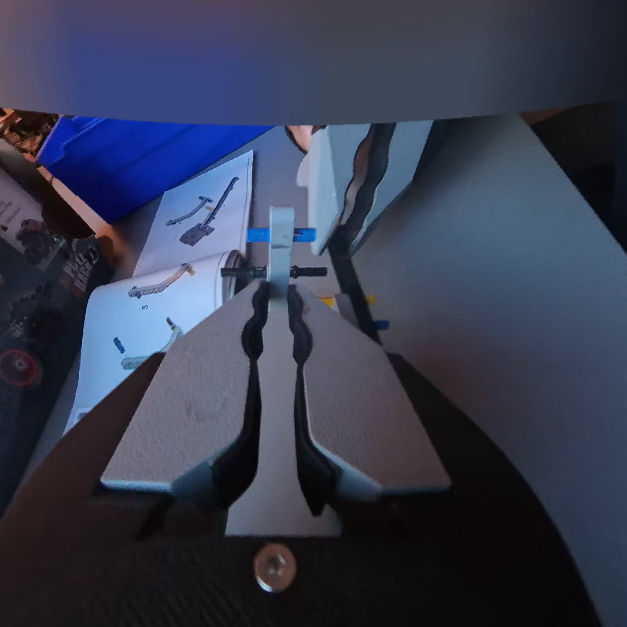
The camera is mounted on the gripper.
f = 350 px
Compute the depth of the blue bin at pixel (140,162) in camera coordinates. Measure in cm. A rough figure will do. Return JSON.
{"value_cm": 41}
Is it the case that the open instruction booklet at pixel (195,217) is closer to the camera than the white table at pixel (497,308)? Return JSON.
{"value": false}
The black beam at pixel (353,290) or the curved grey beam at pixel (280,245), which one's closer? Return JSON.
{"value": "curved grey beam"}
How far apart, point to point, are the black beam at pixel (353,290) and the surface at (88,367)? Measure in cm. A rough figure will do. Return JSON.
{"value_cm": 21}
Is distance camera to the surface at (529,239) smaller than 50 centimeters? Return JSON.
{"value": true}
